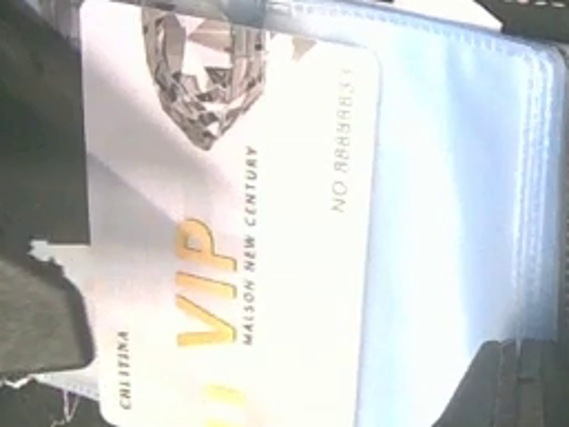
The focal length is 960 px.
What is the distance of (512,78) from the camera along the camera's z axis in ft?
0.449

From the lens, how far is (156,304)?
19.5 cm

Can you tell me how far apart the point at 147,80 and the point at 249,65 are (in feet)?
0.072

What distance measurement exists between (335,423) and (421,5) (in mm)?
78

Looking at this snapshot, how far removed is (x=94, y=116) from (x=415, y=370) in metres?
0.075

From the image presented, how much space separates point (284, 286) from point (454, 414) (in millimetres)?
75

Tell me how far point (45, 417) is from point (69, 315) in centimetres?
16.1

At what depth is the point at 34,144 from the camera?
190 mm

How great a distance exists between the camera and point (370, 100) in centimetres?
15.6

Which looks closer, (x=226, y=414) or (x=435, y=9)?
(x=435, y=9)

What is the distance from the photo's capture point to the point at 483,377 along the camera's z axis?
0.119m

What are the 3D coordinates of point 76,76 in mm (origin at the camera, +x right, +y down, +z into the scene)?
(-36, -25, 189)

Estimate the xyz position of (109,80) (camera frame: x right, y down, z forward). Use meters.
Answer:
(-0.030, -0.024, 0.186)

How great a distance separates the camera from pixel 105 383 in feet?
0.692

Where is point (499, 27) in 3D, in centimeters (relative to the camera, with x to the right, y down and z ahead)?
(3.2, -2.8, 14.1)

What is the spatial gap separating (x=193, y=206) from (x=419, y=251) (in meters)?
0.047

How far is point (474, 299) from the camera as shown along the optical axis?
0.149 metres

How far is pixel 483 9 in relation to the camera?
0.469ft

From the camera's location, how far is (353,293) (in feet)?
0.550
